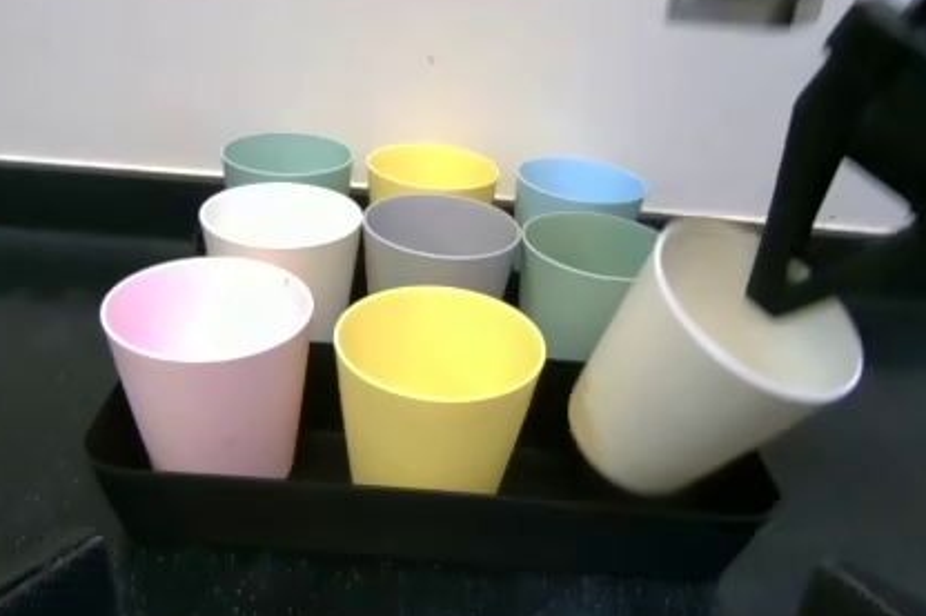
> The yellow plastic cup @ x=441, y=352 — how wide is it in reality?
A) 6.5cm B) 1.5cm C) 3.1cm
A
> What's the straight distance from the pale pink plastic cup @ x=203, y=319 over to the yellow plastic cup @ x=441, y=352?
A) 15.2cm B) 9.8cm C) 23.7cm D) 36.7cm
B
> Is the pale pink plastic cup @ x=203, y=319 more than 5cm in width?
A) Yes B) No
A
